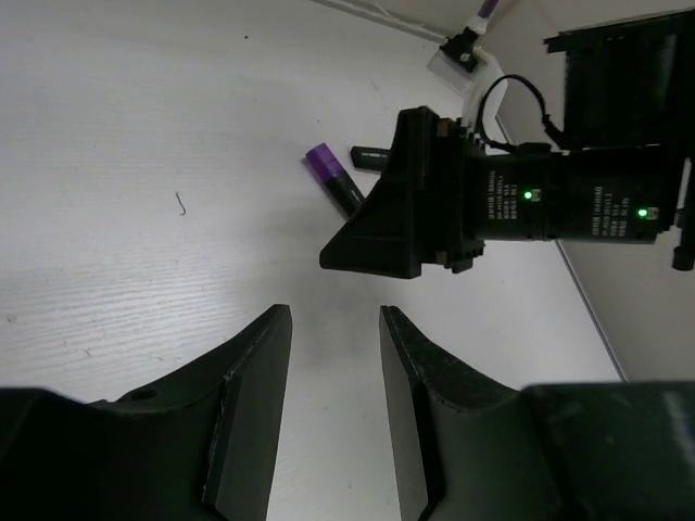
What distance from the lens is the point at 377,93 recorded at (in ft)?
1.688

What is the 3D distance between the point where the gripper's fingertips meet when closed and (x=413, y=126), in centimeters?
14.9

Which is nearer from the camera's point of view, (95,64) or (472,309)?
(95,64)

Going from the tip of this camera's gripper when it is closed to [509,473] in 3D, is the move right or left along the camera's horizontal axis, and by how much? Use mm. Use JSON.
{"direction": "right", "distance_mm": 21}

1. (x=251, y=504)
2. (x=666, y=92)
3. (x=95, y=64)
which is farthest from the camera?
(x=95, y=64)

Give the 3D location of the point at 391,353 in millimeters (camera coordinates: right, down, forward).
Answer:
(10, 22, 106)

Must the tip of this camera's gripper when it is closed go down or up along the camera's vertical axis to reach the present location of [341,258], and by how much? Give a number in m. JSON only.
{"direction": "up", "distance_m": 0.022}

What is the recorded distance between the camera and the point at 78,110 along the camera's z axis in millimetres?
292

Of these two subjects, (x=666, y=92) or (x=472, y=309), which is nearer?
(x=666, y=92)

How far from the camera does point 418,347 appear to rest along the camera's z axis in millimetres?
100

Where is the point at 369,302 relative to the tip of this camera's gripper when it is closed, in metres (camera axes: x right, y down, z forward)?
(0.023, 0.015, 0.229)

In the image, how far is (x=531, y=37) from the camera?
69.3 cm

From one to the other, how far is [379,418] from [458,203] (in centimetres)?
18.2

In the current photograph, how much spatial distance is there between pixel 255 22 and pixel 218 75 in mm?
102

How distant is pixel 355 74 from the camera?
0.502m

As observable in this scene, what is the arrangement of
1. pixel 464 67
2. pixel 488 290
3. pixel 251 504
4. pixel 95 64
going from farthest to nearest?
pixel 488 290 → pixel 95 64 → pixel 464 67 → pixel 251 504

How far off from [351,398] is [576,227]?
20.0cm

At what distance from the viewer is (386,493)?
31.6 centimetres

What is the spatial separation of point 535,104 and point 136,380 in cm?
71.2

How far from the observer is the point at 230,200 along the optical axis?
1.102 feet

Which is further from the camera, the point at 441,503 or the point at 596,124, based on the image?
the point at 596,124

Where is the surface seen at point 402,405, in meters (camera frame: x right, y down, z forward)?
(0.011, 0.029, 0.089)

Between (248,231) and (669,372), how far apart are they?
637 millimetres

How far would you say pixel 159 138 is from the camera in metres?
0.320

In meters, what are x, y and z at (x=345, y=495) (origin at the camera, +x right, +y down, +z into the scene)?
(-0.003, 0.161, 0.297)

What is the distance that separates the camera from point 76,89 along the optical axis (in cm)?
29.6

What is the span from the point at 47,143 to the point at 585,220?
33.7cm
